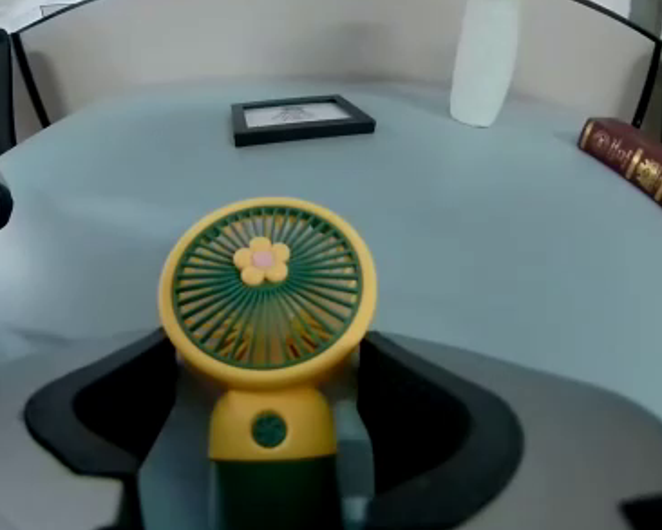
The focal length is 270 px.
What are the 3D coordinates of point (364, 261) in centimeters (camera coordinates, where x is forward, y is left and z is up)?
(9.7, -1.2, 0.1)

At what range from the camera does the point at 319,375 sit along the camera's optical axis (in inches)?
3.10

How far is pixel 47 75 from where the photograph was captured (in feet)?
1.231

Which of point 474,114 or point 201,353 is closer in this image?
point 201,353

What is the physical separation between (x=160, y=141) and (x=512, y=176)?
366 mm

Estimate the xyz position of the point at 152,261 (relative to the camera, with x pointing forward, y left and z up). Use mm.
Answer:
(136, 101, -2)

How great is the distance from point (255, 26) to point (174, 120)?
30.2 centimetres

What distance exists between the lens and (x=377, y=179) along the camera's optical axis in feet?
0.690

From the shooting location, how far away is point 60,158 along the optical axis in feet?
0.684

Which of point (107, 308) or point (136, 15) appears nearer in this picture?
point (107, 308)

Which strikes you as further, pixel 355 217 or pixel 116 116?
pixel 116 116

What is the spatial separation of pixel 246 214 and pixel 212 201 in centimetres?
9.5

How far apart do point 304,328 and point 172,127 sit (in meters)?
0.322

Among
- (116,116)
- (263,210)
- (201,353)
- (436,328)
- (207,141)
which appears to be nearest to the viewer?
(201,353)

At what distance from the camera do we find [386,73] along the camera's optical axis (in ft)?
1.550

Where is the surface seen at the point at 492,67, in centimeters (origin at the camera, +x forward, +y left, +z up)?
(25.8, -20.6, 21.5)

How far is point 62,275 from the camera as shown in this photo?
0.384 ft

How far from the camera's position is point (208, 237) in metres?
0.094

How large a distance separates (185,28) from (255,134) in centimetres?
43.8

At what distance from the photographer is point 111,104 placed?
0.356m

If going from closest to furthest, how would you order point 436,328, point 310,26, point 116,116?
point 436,328 < point 116,116 < point 310,26

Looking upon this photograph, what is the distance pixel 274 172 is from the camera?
209 millimetres

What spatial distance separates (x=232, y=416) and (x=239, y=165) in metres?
0.198
